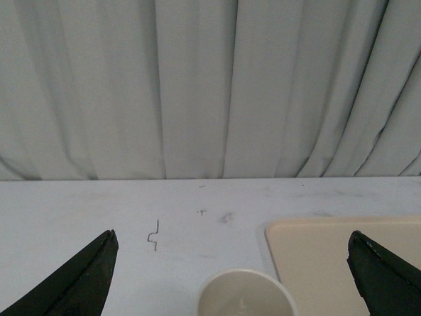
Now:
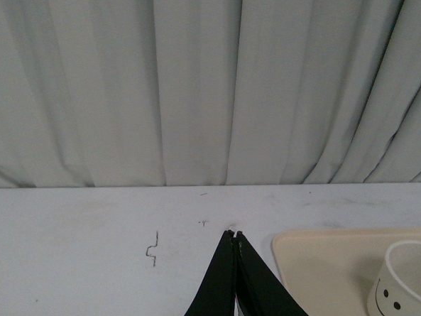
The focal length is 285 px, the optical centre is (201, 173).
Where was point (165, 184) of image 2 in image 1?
[164, 177]
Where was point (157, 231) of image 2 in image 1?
[157, 220]
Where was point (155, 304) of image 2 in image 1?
[157, 283]
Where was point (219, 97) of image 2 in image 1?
[216, 94]
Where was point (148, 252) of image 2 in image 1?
[149, 238]
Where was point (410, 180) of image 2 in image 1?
[398, 174]
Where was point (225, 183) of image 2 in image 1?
[222, 176]
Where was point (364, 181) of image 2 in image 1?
[355, 175]
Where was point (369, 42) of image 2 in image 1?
[356, 42]
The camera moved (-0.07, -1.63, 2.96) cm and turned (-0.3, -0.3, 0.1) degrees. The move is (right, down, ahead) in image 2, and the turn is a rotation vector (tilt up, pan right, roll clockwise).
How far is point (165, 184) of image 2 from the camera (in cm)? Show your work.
In image 1: (164, 177)
Lens distortion: small
Without the rotation = (164, 177) rotated by (0.3, 0.3, -0.1) degrees = (166, 176)
Parallax in y = 176 − 184 = -8 px, too small to triangulate
Depth ≈ 57.2 cm
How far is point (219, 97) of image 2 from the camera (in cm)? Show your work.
In image 1: (216, 94)
Lens distortion: small
Without the rotation = (216, 94) rotated by (0.3, 0.3, -0.1) degrees = (217, 92)
Parallax in y = 92 − 97 = -5 px, too small to triangulate
Depth ≈ 45.7 cm
